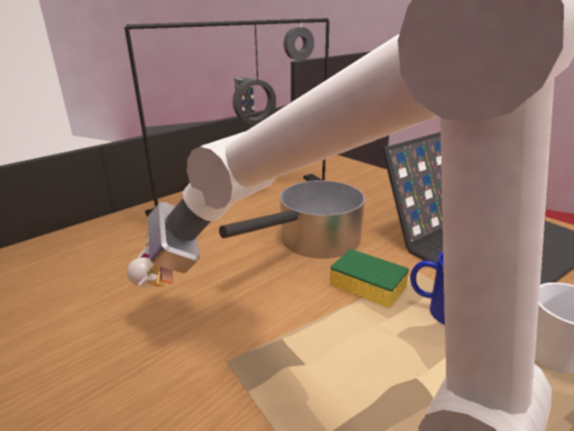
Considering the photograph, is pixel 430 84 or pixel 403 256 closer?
pixel 430 84

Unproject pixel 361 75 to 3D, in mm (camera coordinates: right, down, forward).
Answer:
(52, -97, 291)

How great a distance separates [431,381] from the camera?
0.55 meters

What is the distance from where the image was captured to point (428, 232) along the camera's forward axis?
2.788ft

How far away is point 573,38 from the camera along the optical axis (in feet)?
0.70

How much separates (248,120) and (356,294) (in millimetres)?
466

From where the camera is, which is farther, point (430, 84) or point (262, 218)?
point (262, 218)

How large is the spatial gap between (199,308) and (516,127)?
1.847ft

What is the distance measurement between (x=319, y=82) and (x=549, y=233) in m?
1.51

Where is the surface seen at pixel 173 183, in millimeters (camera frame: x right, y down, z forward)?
(-295, -83, 1090)

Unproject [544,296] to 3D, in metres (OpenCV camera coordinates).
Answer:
(0.358, 0.113, 0.584)

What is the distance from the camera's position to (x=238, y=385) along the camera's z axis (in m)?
0.54

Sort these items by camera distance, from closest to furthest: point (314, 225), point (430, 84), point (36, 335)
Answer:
point (430, 84), point (36, 335), point (314, 225)

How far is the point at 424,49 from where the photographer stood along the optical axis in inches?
8.90

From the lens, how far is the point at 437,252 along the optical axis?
0.80 metres

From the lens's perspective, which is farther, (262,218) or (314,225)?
(314,225)

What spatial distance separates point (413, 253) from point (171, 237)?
474mm

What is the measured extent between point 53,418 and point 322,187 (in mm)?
629

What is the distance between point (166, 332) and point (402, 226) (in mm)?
472

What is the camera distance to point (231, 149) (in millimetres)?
476

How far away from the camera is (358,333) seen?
62.5cm

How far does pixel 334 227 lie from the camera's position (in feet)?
2.56

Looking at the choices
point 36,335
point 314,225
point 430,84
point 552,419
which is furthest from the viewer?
point 314,225
